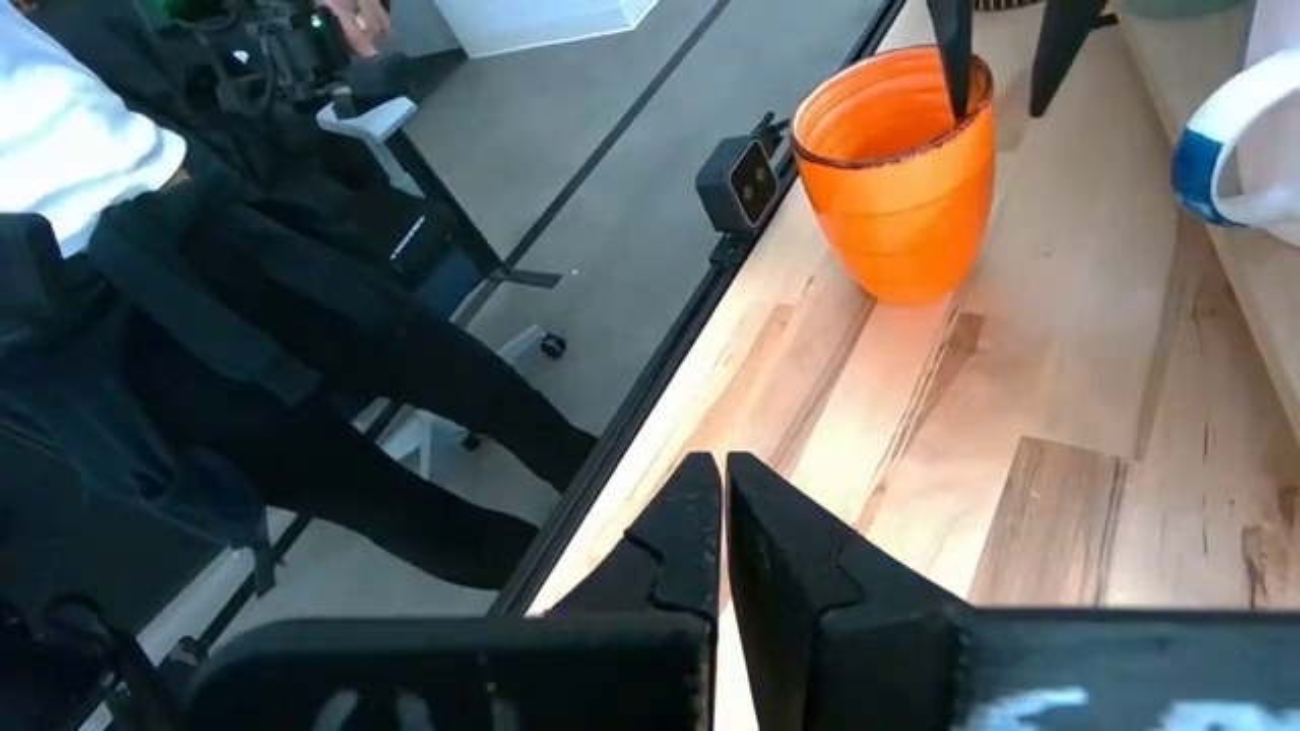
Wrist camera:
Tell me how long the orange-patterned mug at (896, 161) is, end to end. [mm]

121 mm.

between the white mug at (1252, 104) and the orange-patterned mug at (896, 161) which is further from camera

The orange-patterned mug.

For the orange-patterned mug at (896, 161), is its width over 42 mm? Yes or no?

Yes.

